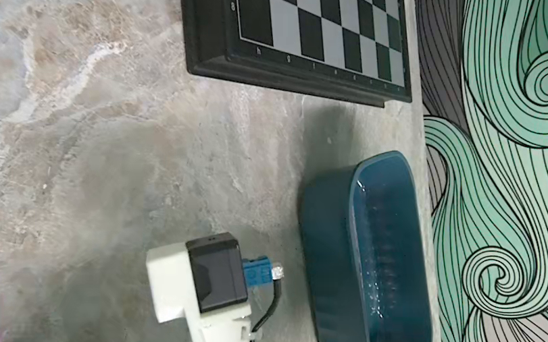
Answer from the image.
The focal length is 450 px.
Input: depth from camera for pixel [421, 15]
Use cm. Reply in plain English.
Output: The depth of pixel [421, 15] is 82.1 centimeters.
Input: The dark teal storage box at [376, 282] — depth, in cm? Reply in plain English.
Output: The dark teal storage box at [376, 282] is at a depth of 55.6 centimeters.
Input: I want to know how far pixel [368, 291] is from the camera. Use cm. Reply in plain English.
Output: Pixel [368, 291] lies at roughly 54.8 centimeters from the camera.
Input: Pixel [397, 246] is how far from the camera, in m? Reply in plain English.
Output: Pixel [397, 246] is at a depth of 0.542 meters.
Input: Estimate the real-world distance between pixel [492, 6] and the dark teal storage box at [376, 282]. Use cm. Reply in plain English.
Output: The dark teal storage box at [376, 282] lies at a distance from pixel [492, 6] of about 49.2 centimeters.
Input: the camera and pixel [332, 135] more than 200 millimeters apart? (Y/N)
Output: Y
